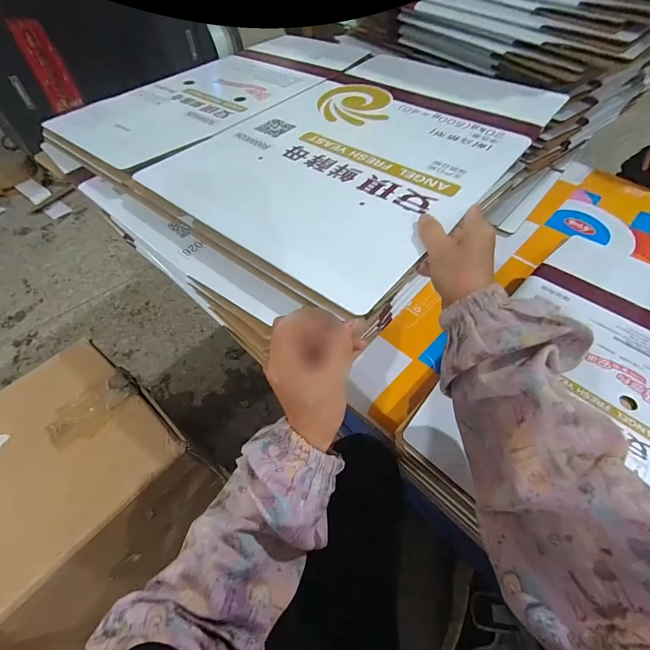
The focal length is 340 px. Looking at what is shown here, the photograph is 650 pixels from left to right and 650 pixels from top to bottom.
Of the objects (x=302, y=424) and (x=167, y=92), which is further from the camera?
(x=167, y=92)

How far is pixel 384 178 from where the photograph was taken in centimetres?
39.5

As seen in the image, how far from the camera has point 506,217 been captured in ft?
2.664

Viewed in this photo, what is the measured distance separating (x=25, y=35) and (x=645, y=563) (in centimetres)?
217.4

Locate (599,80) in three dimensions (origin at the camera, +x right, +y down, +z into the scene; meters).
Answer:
(0.570, -0.507, 0.701)

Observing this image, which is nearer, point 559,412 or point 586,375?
point 559,412

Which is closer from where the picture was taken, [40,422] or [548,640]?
[548,640]

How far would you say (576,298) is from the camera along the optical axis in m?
0.536

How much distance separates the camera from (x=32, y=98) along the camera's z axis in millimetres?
1453

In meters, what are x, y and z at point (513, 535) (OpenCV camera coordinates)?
(0.141, 0.157, 0.252)

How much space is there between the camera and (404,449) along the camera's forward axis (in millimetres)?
418

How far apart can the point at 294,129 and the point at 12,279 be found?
146.8 centimetres

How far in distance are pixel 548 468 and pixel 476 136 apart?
41.9 centimetres

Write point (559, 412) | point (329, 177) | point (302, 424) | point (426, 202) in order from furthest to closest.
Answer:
point (329, 177)
point (426, 202)
point (302, 424)
point (559, 412)

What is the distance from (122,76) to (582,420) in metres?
1.905

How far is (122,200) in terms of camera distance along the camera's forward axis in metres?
0.437

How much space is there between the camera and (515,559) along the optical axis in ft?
0.802

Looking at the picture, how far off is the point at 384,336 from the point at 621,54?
564 millimetres

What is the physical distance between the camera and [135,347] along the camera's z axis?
1.104 meters

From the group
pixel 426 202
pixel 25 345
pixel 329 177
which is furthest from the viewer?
pixel 25 345

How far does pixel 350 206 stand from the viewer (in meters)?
0.362

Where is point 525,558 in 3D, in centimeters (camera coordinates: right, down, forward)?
(14.3, 16.6, 24.0)

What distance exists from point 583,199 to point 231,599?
3.721ft
